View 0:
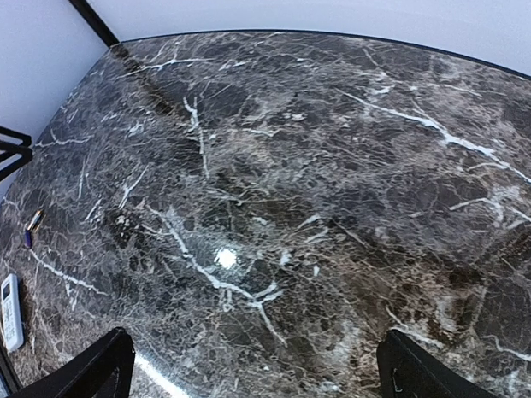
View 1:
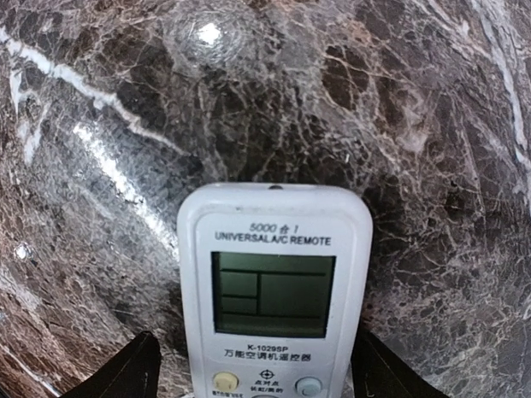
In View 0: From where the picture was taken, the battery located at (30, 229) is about 41.7 centimeters away.
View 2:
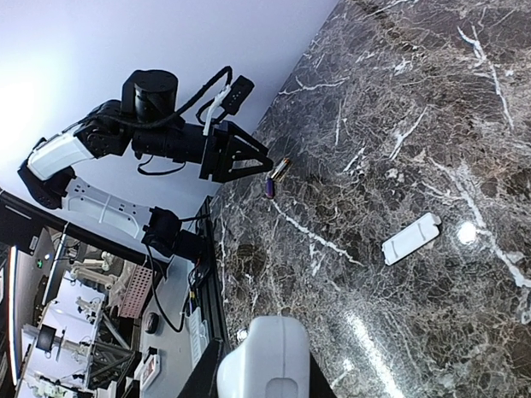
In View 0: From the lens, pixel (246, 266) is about 26.9 centimeters away.
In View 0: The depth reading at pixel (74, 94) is 60.8 centimeters.
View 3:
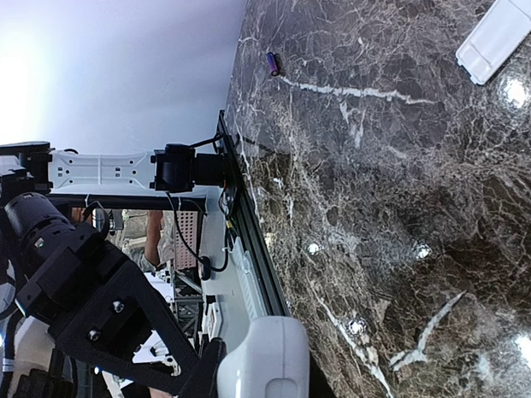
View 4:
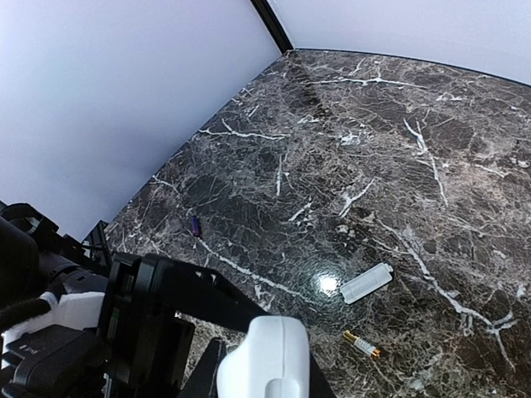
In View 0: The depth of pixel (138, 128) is 42.5 centimeters.
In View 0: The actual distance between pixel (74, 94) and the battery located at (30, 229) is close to 38.1 centimeters.
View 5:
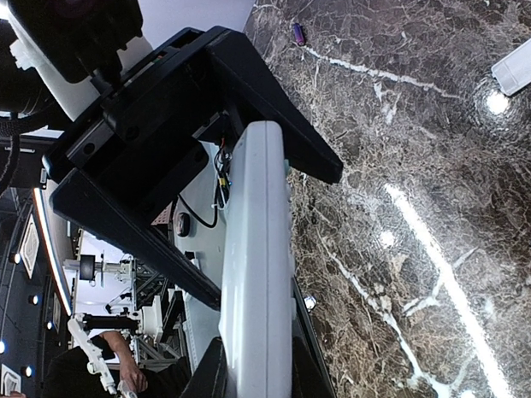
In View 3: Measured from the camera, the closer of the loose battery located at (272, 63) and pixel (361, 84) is pixel (361, 84).
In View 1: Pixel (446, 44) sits 7.6 centimeters from the camera.
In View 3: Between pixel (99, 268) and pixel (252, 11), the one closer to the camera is pixel (99, 268).
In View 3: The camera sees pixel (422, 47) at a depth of 13.6 centimeters.
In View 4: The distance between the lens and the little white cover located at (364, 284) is 29.5 centimeters.
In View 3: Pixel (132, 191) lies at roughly 77.6 centimeters from the camera.
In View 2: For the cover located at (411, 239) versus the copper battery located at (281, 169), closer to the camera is the cover.
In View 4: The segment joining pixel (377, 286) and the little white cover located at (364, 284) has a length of 1.5 centimeters.
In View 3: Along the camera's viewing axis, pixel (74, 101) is 57.7 centimeters out.
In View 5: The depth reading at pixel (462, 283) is 15.2 centimeters.
